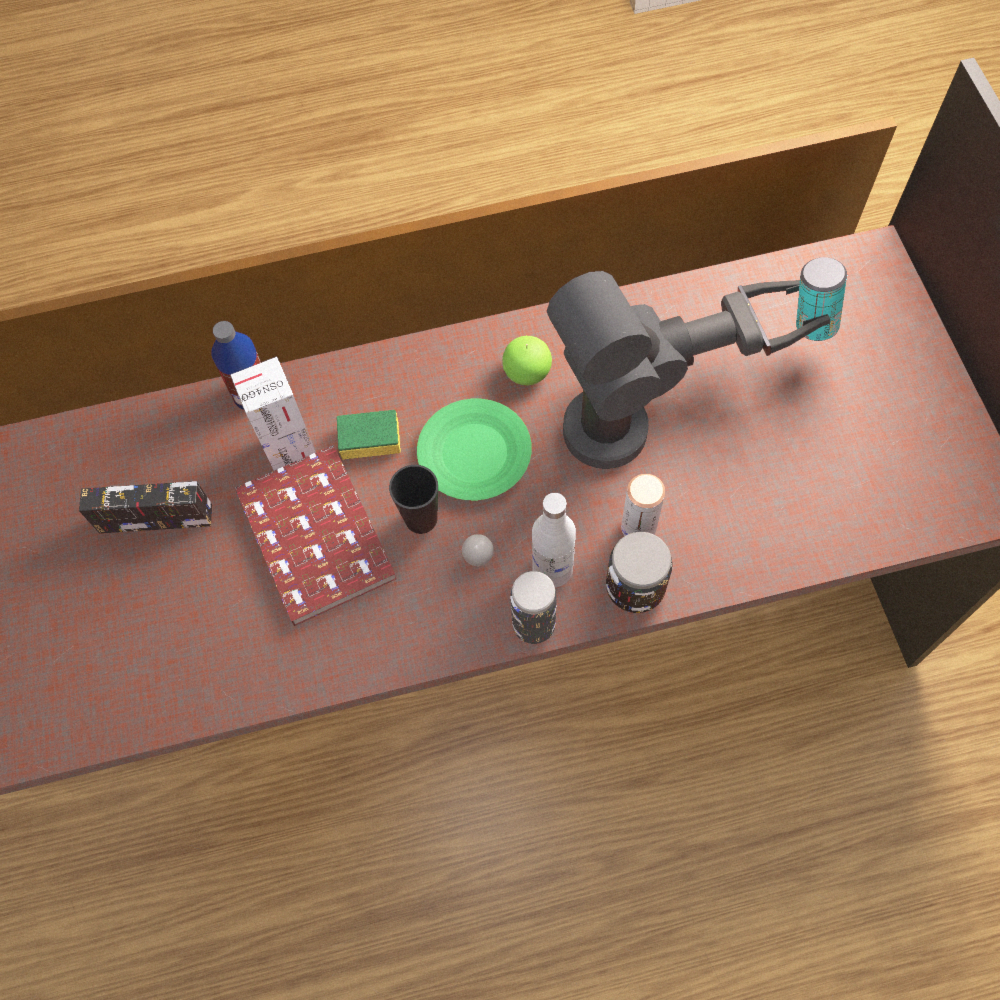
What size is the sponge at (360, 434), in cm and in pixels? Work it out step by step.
Physical span: about 9.4 cm
Opposite edges: (338, 437), (398, 431)
Span in pixels = sqrt((398 - 338)^2 + (437 - 431)^2) = 60 px
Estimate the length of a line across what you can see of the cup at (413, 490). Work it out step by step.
Physical span: about 10.4 cm
Opposite edges: (413, 464), (413, 531)
Span in pixels = 531 - 464 = 67 px
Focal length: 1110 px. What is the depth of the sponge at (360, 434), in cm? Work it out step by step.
Distance = focal length * physical span / span in pixels = 1110 * 9.4 / 60 = 173.9 cm
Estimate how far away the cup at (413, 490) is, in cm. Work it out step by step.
Distance = focal length * physical span / span in pixels = 1110 * 10.4 / 67 = 172.3 cm
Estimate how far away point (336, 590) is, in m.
1.616
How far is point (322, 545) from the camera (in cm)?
164.7
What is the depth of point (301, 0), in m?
3.143
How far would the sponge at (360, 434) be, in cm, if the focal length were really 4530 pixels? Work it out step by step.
Distance = focal length * physical span / span in pixels = 4530 * 9.4 / 60 = 709.7 cm
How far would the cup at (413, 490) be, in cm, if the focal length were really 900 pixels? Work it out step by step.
Distance = focal length * physical span / span in pixels = 900 * 10.4 / 67 = 139.7 cm
